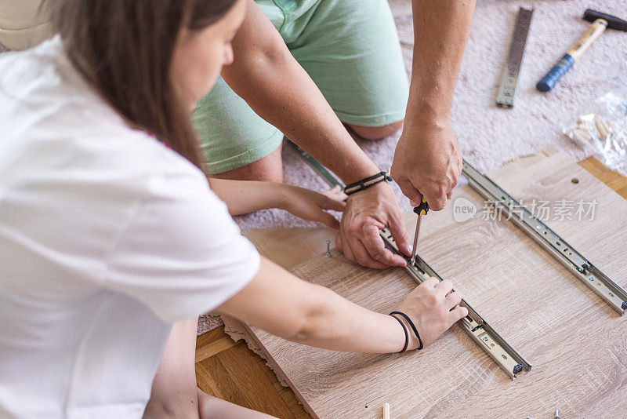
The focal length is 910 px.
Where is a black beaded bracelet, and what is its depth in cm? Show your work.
Pixel: (367, 183)
Endpoints: (344, 191), (389, 175)
Size in the image = √((389 - 344)² + (191 - 175)²) = 48 px
Real size ≈ 7.2 cm
Depth = focal length · real size / size in the image = 910 · 7.2 / 48 = 136.5 cm
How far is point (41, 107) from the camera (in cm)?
87.6
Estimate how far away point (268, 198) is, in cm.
141.9
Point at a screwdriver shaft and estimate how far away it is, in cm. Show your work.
Pixel: (415, 241)
Endpoints: (412, 264), (419, 215)
Size in the image = √((419 - 412)² + (264 - 215)²) = 49 px
Real size ≈ 7.3 cm
Depth = focal length · real size / size in the image = 910 · 7.3 / 49 = 135.6 cm
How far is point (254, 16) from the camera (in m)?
1.272
